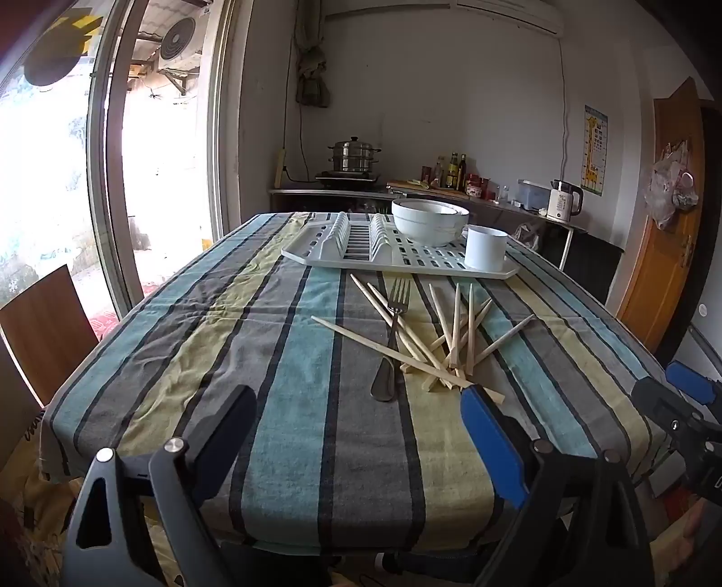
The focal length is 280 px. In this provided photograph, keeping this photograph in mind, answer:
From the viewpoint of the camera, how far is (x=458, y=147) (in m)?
1.505

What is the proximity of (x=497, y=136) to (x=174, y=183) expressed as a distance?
7.326 feet

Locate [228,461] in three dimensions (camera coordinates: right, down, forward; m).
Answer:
(-0.043, 0.050, 0.075)

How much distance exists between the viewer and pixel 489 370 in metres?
0.225

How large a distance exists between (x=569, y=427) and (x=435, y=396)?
0.122 m

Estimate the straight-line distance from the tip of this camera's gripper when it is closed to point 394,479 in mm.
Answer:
67

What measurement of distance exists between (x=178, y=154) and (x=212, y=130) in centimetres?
66.4

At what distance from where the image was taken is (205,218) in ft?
3.995

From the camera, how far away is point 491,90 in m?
1.242

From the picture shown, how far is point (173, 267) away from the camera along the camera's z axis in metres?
1.837

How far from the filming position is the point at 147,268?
2026 mm

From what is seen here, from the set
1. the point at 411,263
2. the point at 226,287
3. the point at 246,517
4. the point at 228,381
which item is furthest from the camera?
the point at 411,263

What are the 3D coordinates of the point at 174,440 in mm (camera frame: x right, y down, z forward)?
(-55, 39, 63)

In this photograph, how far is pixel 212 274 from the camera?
37.2 centimetres

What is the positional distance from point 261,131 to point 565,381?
154.7 cm

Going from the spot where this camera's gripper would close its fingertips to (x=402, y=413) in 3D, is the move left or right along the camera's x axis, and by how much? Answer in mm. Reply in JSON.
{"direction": "right", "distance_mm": 32}

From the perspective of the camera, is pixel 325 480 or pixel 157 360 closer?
pixel 325 480

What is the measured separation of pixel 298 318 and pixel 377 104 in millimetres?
1828

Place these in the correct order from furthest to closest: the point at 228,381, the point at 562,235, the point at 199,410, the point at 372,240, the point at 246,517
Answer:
the point at 562,235
the point at 372,240
the point at 228,381
the point at 199,410
the point at 246,517

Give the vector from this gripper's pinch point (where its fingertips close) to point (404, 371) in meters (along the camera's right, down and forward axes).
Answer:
(0.039, 0.016, 0.092)

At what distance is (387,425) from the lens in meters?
0.175

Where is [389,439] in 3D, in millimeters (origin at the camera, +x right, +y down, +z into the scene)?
(21, 83, 164)

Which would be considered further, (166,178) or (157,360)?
(166,178)

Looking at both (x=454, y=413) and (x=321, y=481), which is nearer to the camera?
(x=321, y=481)

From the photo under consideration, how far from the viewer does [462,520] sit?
0.117 meters

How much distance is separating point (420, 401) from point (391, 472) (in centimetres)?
6.5

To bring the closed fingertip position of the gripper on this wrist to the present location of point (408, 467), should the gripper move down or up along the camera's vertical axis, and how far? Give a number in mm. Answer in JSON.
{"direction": "down", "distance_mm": 59}
